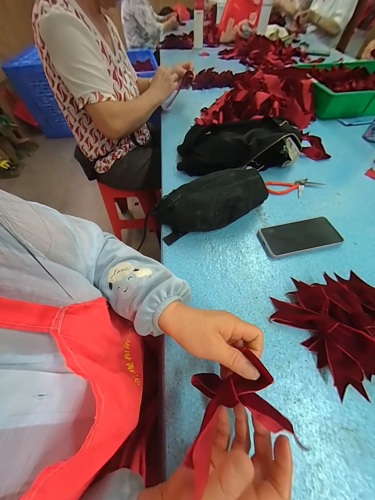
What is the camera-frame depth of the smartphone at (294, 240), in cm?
40.1
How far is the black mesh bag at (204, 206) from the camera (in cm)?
41.2
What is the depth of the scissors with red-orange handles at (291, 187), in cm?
49.1
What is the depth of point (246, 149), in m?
0.481
